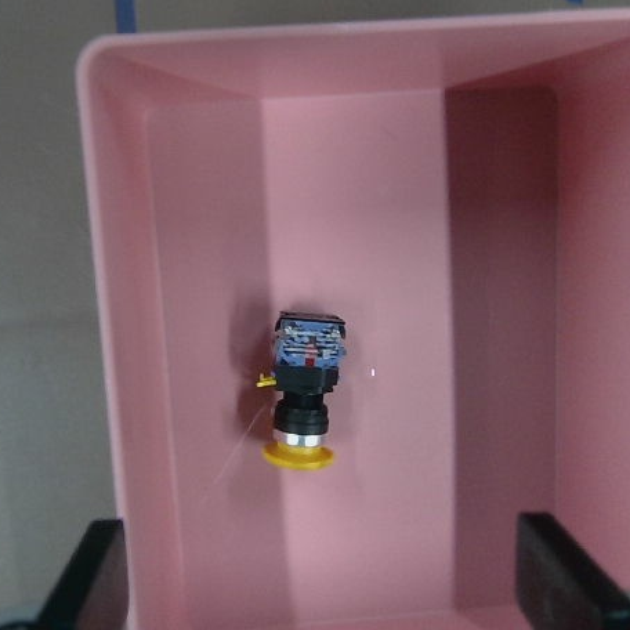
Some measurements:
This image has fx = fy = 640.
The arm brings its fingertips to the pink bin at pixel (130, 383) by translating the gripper 7.1 cm to the left, 0.9 cm up and 11.3 cm forward.
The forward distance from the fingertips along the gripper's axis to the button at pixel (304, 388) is 16.3 cm.
